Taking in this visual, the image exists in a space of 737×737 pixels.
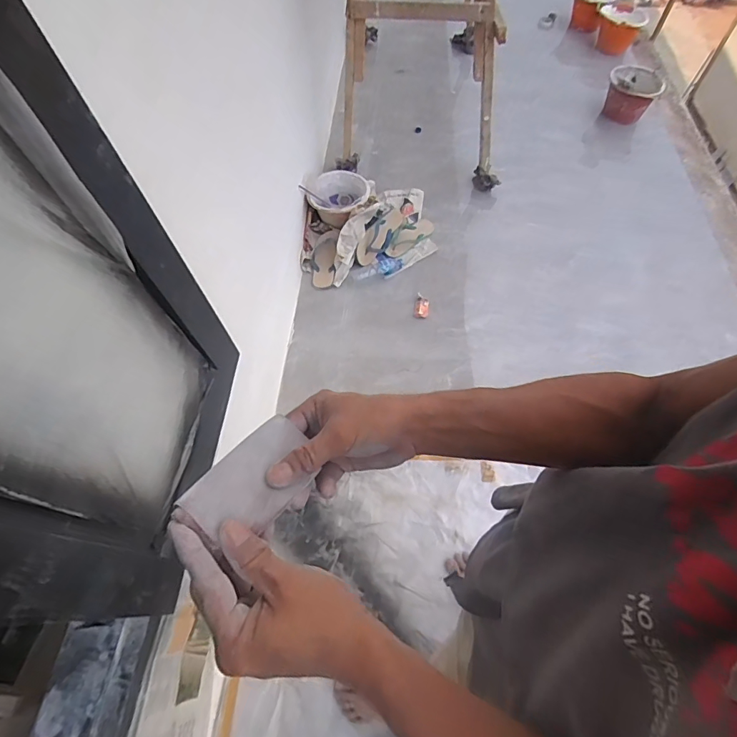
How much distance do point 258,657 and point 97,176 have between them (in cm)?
56.2

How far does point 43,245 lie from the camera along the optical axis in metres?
0.505

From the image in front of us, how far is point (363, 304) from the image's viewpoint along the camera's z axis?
1.666 m

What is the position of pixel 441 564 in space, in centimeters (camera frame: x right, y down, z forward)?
(21.8, 55.9, 129.4)

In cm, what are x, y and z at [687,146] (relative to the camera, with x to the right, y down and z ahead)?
(166.8, -115.8, 207.6)

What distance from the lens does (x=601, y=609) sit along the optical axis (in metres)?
0.302

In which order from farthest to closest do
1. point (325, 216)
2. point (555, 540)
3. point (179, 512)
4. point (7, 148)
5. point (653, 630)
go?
point (325, 216)
point (7, 148)
point (555, 540)
point (179, 512)
point (653, 630)

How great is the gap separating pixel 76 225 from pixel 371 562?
109.8 cm

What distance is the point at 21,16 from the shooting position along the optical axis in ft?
1.457

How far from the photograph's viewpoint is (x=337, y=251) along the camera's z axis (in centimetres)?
165.8

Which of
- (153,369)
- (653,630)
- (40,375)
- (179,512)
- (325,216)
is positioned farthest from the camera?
(325,216)

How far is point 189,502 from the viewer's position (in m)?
0.304

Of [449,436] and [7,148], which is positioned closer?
[449,436]

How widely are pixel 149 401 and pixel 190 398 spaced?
0.117 meters

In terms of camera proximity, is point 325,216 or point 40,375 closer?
point 40,375

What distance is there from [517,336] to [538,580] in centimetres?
136.8

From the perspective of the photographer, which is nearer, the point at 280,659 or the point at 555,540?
the point at 280,659

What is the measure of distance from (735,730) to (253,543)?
262 mm

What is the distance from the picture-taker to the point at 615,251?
5.884 feet

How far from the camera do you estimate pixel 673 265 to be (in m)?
1.742

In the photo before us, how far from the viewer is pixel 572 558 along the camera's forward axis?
1.096ft

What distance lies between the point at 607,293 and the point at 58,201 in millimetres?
1775

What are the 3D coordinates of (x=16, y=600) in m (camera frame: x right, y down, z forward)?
(-0.367, 0.241, 0.513)
